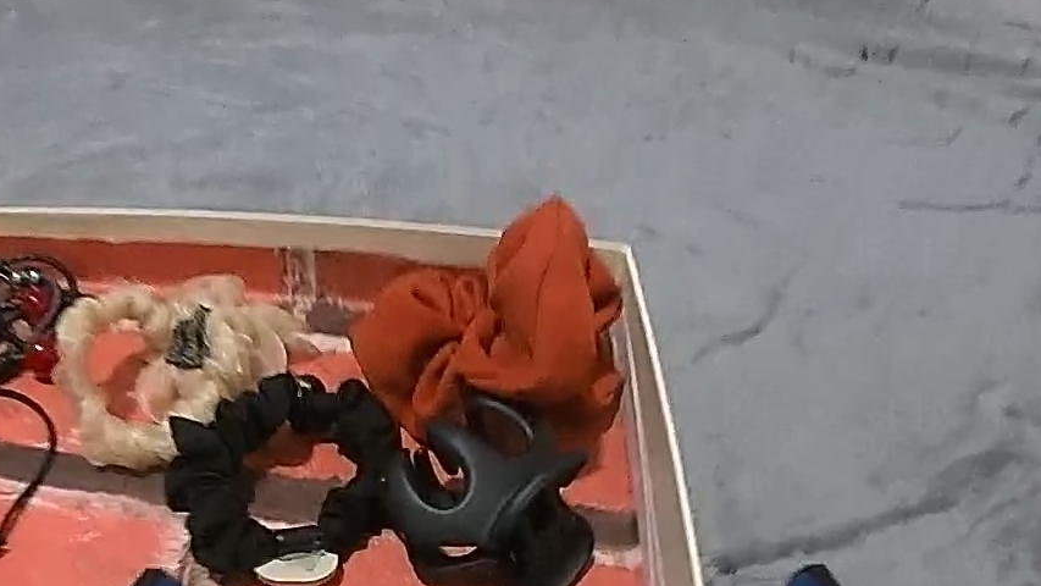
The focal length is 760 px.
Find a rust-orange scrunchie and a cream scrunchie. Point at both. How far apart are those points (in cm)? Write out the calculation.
Rust-orange scrunchie: pixel (521, 327), depth ≈ 19.6 cm
Cream scrunchie: pixel (249, 338), depth ≈ 22.7 cm
Offset across the image ≈ 8.2 cm
Depth offset = 22.7 − 19.6 = 3.1 cm
Straight-line distance = √(offset across the image² + depth offset²) = √(8.2² + 3.1²) = 8.8 cm
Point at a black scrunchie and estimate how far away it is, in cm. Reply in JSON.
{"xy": [209, 481], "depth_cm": 19.0}
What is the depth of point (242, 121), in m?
0.399
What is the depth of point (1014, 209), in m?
0.343
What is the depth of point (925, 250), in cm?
33.2
